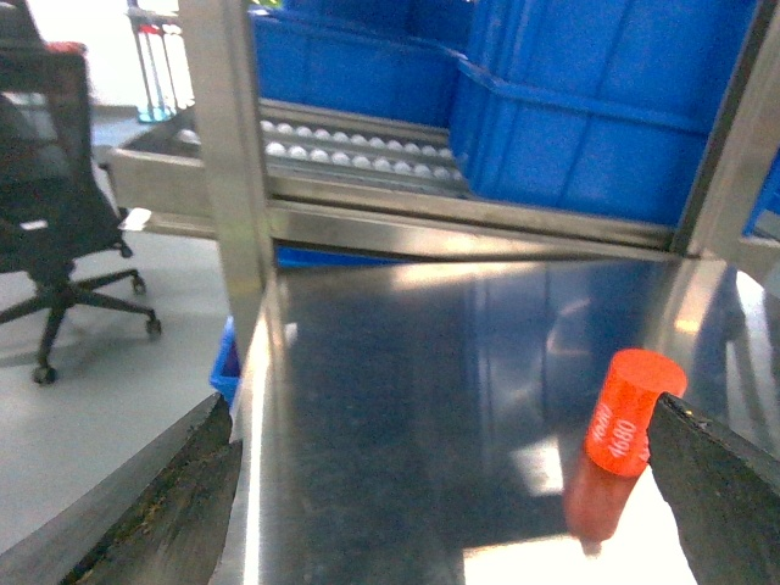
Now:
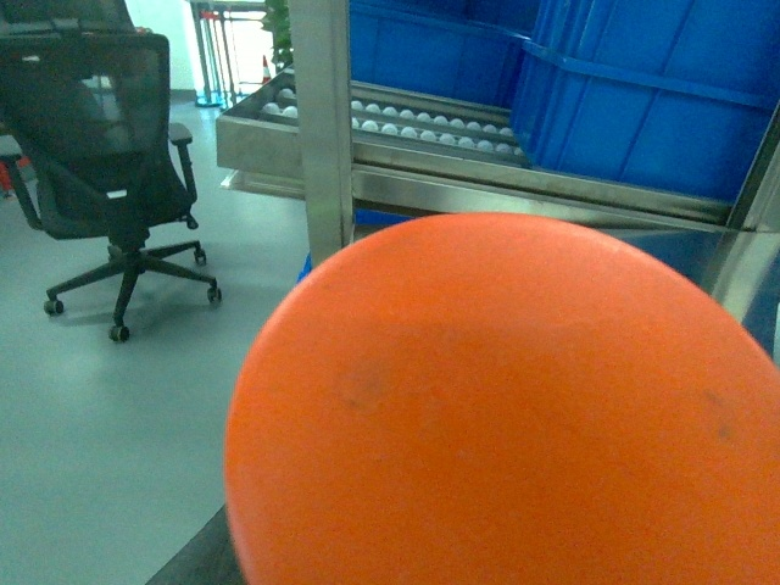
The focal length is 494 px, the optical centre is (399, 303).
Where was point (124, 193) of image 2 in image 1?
[43, 223]
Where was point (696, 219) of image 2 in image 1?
[640, 247]
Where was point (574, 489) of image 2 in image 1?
out of view
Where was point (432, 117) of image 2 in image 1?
[367, 140]
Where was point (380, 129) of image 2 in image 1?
[310, 156]
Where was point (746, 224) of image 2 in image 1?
[690, 251]
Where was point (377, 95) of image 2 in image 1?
[307, 117]
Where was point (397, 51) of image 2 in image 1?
[329, 71]
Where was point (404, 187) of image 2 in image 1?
[327, 224]
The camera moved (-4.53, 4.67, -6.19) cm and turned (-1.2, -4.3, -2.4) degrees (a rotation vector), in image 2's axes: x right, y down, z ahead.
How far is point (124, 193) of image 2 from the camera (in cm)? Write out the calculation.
In image 1: (43, 223)
Lens distortion: small
With the camera's turn undone = (43, 223) rotated by (1.2, 4.3, 2.4) degrees = (99, 203)
Parallax in x = 99 - 124 = -25 px
Pixels from centre = 99 - 399 = -300 px
Depth = (focal length · move right - pixels from centre · move ahead) / parallax = (494 · (-4.53) - (-300) · (-6.19)) / (-25) = (-2237.82 - 1857) / (-25) = -4094.82 / (-25) = 163.8 cm
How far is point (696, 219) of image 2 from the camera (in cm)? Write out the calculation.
In image 1: (640, 247)
Lens distortion: small
With the camera's turn undone = (640, 247) rotated by (1.2, 4.3, 2.4) degrees = (691, 245)
Parallax in y = 245 - 219 = 26 px
Pixels from centre = 245 - 303 = -58 px
Depth = (focal length · move down - pixels from centre · move ahead) / parallax = (494 · 4.67 - (-58) · (-6.19)) / 26 = (2306.98 - 359.02) / 26 = 1947.96 / 26 = 74.9 cm
